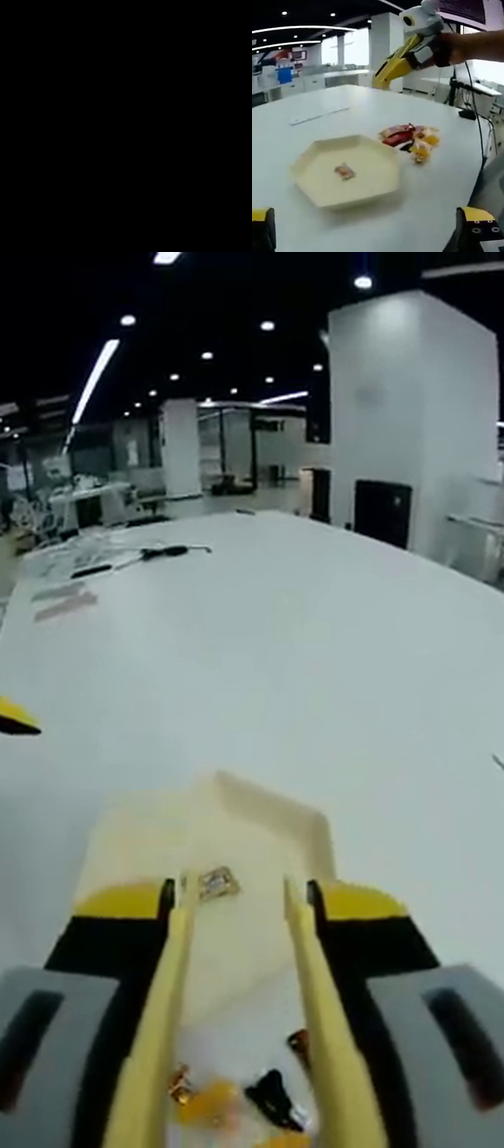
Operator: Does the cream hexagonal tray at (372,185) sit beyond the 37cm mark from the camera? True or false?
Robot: False.
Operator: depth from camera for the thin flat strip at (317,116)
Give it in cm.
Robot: It's 60.3cm away.
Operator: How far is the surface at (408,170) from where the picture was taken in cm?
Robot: Depth: 31.4cm.
